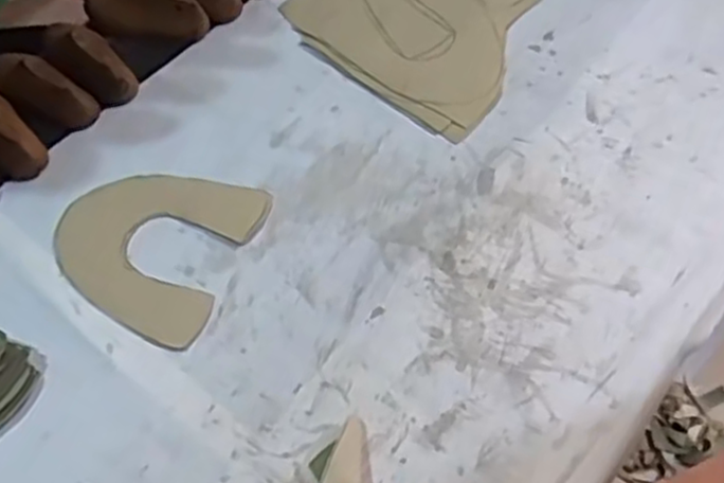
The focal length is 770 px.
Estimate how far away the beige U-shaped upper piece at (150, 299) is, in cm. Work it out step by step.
Opposite edges: (243, 186), (155, 345)
Real size ≈ 15.6 cm
Size in the image = √((243 - 155)² + (345 - 186)²) = 182 px
Distance from the camera = focal length · real size / size in the image = 770 · 15.6 / 182 = 66.0 cm
